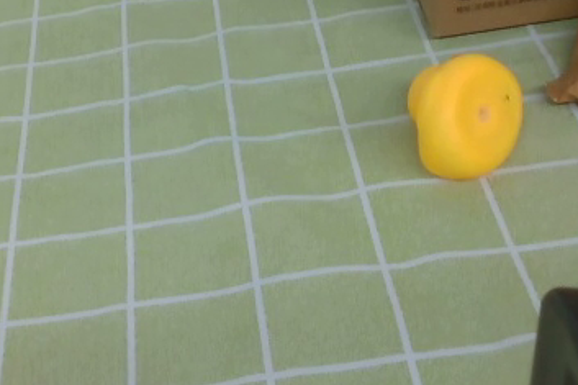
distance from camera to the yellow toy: 0.368 m.
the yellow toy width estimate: 0.041 m.
